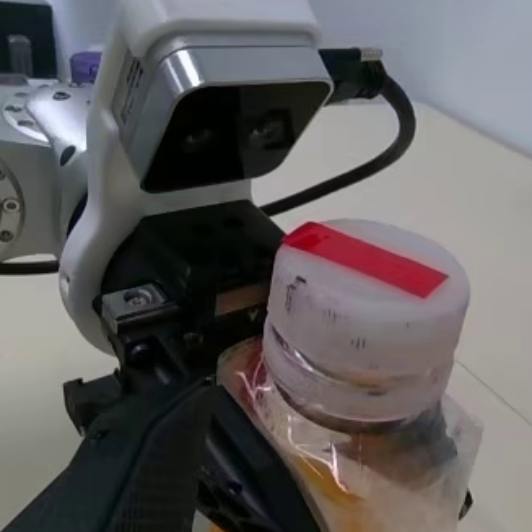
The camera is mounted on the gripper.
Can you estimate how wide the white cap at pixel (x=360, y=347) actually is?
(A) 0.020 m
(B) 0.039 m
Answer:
B
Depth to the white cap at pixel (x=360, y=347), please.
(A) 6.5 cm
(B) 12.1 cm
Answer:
B
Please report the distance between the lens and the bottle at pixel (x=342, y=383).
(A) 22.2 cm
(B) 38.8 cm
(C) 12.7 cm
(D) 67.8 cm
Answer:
C
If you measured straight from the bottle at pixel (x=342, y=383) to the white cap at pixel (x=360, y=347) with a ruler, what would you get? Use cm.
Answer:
0.9 cm
